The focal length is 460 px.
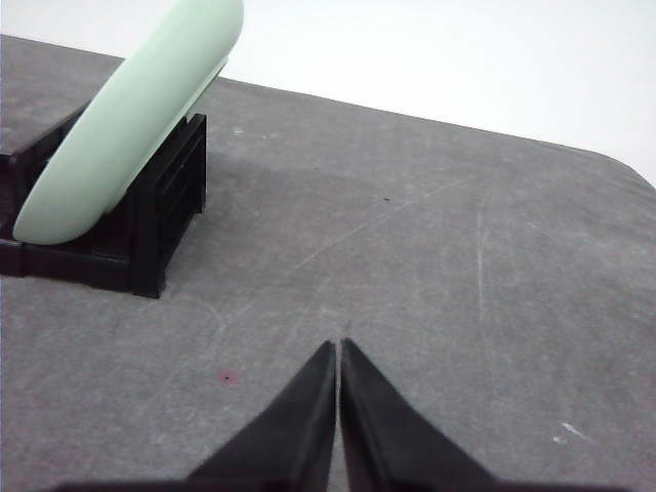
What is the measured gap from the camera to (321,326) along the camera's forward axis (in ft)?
0.968

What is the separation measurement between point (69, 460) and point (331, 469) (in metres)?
0.115

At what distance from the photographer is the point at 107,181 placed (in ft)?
0.716

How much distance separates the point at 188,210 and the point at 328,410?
0.927 feet

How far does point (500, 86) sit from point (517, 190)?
0.202 metres

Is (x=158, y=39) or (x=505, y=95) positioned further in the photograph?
(x=505, y=95)

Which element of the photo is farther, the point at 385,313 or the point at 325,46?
the point at 325,46

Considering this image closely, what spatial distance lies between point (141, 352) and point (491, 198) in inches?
15.22

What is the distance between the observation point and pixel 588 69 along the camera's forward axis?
25.11 inches

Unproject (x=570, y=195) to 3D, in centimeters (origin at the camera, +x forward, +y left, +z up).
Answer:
(55.5, -27.8, 5.9)

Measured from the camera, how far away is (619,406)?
0.935 ft

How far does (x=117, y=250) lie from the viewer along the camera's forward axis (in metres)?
0.281

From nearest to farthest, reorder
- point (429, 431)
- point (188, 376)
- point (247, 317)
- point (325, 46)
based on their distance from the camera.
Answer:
point (429, 431) → point (188, 376) → point (247, 317) → point (325, 46)

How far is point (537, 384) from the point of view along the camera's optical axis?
11.32 inches

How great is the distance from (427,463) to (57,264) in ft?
0.915

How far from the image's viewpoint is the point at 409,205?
1.493 ft

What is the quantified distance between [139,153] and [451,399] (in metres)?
0.211

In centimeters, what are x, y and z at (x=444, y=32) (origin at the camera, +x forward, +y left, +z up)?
(62.6, -14.4, 28.6)

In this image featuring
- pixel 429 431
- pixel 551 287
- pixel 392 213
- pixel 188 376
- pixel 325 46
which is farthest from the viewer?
pixel 325 46

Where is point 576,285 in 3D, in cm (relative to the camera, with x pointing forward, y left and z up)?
(39.0, -20.0, -3.4)

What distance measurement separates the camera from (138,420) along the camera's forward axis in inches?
8.71

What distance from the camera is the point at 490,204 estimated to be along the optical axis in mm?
491
